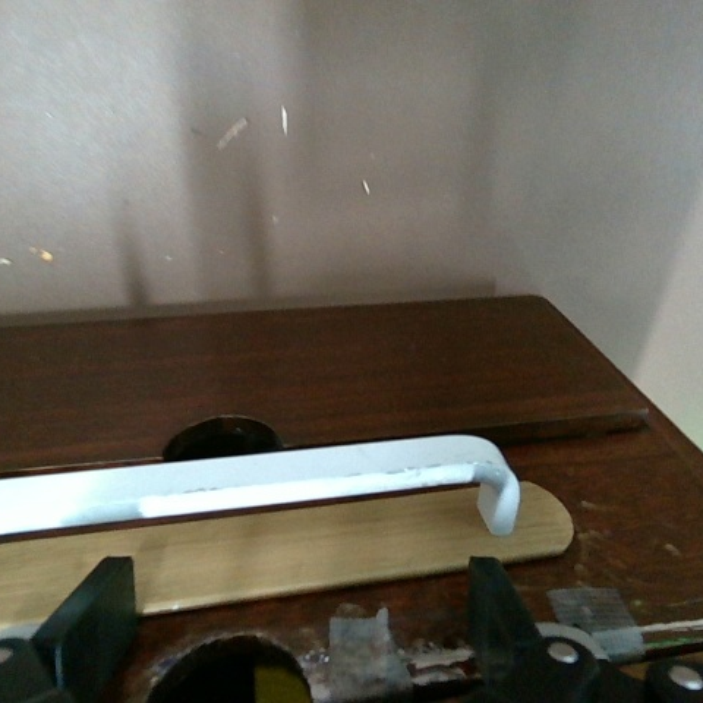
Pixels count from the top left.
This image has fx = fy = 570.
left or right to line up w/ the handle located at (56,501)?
left

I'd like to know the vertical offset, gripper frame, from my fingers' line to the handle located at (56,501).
up 29mm

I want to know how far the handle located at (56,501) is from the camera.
139mm

